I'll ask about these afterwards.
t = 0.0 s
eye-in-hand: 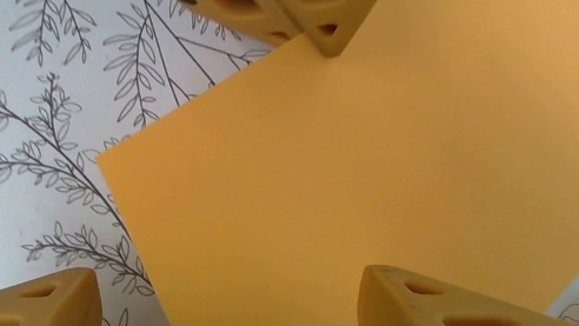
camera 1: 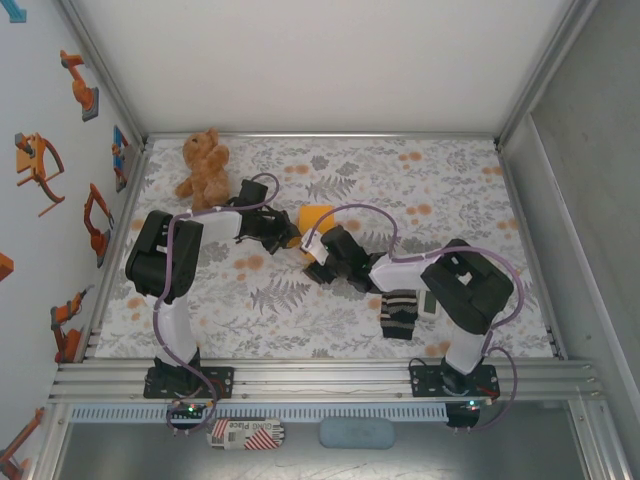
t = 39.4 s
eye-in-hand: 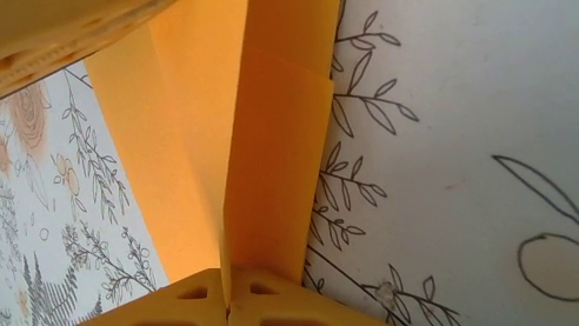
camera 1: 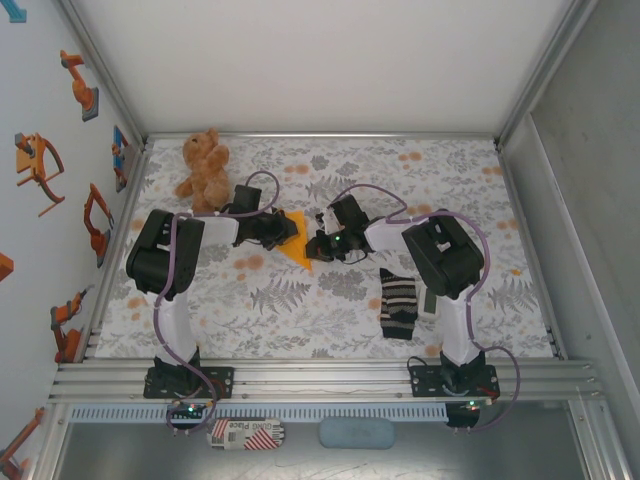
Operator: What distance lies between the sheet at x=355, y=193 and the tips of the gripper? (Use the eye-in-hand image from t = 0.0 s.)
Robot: ~4.8 centimetres
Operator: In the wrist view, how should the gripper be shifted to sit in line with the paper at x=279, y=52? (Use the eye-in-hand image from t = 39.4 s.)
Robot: right by 0.7 centimetres; up by 5.0 centimetres
